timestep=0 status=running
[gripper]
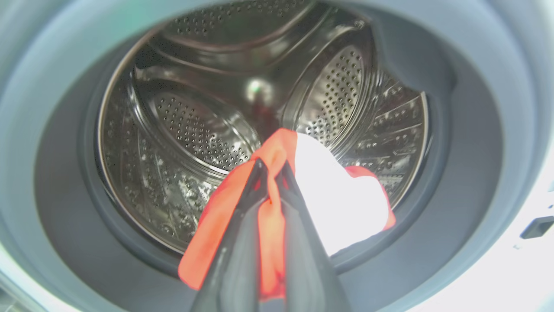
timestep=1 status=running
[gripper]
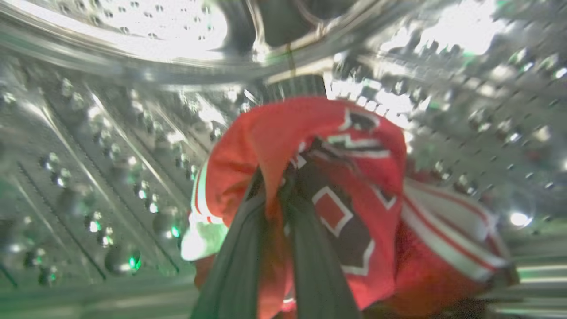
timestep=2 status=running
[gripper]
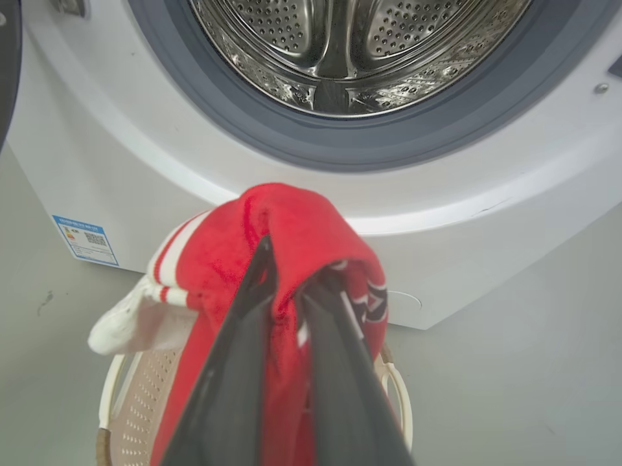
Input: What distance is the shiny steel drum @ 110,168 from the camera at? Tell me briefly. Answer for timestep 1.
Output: About 22.0 cm from the camera.
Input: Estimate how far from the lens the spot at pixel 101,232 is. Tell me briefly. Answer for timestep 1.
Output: About 20.5 cm.
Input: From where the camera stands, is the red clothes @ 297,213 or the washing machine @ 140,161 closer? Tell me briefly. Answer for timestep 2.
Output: Should be the red clothes.
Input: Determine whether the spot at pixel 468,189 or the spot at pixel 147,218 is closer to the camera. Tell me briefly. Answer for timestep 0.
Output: The spot at pixel 468,189 is closest.
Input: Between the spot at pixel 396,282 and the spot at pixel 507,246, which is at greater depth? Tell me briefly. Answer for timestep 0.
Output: The spot at pixel 396,282 is the farther one.
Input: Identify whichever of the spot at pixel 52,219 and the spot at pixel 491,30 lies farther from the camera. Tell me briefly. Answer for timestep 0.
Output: The farther one is the spot at pixel 52,219.
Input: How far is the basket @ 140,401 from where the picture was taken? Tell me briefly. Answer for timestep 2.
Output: The camera is 36.3 cm from the basket @ 140,401.
